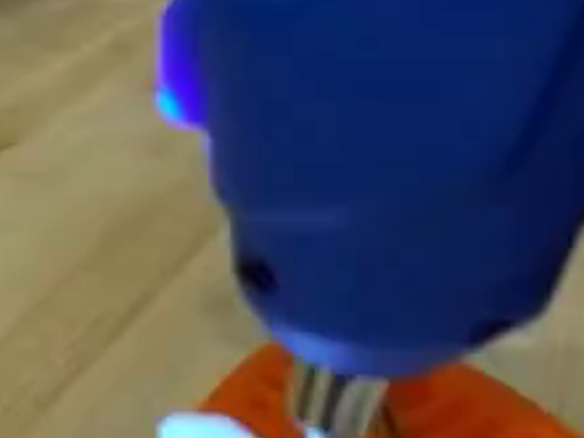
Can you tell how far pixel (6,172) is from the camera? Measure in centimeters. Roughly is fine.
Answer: 53
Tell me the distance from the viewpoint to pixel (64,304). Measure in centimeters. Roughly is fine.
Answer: 44
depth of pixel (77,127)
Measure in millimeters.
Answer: 598
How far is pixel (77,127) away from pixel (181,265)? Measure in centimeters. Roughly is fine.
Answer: 15
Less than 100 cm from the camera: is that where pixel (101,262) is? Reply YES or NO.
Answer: YES
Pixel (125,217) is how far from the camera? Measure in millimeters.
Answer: 522
